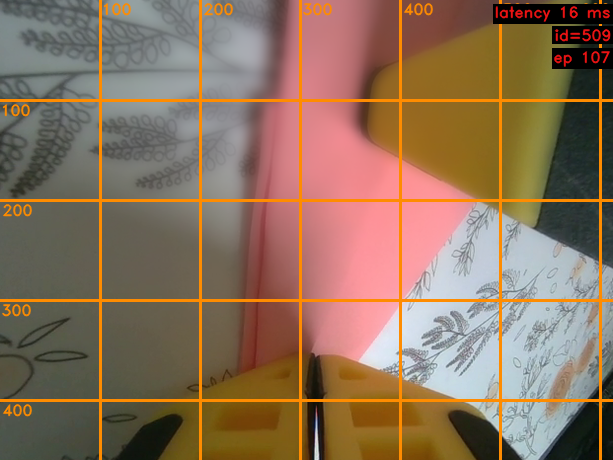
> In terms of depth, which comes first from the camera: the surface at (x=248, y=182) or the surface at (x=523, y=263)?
surface at (x=248, y=182)
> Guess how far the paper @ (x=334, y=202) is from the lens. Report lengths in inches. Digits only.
3.4
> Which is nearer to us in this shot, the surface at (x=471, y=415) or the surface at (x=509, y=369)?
surface at (x=471, y=415)
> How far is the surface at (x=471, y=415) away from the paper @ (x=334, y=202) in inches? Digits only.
1.9
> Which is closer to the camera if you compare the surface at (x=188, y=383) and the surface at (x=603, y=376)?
surface at (x=188, y=383)
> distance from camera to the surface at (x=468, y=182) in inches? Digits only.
2.7
